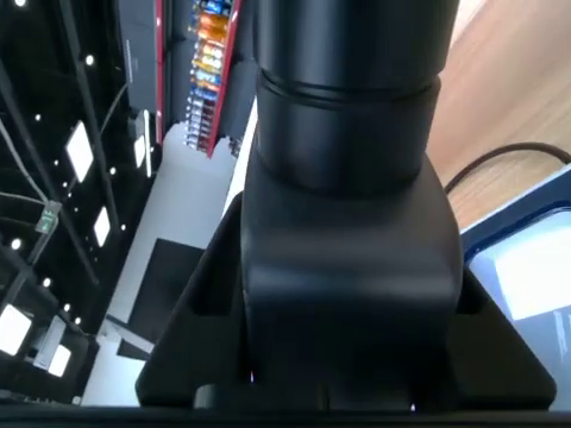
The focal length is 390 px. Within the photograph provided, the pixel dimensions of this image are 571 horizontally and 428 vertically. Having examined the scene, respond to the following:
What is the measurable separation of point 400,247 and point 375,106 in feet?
0.077

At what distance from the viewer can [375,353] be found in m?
0.071

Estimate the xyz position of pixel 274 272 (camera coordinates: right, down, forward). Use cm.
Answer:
(-0.2, 0.9, 6.3)

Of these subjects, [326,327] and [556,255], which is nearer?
[326,327]

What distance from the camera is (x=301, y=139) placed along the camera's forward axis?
6.6cm

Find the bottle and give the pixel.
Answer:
(209, 37)

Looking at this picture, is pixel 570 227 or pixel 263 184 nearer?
pixel 263 184

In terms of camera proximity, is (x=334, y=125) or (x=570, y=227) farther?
(x=570, y=227)

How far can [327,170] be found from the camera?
6.7 centimetres

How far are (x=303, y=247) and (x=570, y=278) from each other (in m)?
0.122

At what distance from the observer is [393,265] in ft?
0.209

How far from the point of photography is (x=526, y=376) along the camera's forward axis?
0.226ft

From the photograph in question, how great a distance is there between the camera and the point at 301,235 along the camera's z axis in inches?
2.54

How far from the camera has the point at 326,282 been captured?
0.209ft

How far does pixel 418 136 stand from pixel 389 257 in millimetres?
22

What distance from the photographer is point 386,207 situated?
0.069m

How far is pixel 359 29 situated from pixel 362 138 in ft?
0.055

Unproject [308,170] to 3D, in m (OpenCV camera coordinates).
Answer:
(0.004, -0.008, 0.068)
